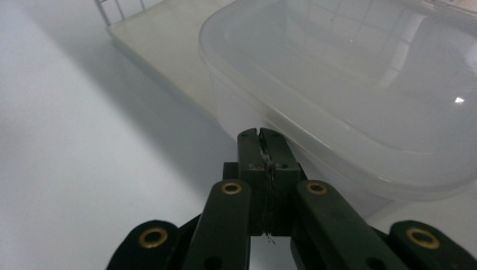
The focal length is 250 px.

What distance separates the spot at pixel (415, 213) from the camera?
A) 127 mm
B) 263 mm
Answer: A
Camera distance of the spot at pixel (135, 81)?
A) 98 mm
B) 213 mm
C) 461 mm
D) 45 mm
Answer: B
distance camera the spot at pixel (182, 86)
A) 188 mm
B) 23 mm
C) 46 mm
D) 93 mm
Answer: A
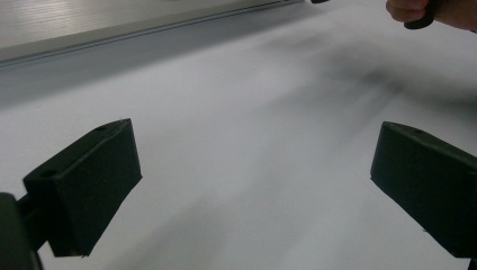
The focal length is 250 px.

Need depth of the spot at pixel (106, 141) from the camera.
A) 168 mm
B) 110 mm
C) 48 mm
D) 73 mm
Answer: D
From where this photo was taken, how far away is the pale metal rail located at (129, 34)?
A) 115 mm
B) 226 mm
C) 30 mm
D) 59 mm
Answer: B
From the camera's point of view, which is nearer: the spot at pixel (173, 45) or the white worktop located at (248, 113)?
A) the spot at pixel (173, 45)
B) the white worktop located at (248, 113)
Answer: B
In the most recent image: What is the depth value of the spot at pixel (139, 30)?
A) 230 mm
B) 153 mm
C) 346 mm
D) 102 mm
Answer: A
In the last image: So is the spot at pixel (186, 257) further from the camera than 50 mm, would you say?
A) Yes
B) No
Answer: A
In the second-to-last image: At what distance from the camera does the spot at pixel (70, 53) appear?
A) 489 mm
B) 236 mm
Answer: B
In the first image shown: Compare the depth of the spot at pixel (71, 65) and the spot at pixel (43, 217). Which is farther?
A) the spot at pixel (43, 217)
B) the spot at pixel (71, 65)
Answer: B
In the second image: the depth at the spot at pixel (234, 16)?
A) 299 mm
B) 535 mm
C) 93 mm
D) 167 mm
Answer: A
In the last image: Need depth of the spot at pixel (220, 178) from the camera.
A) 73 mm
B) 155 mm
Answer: B
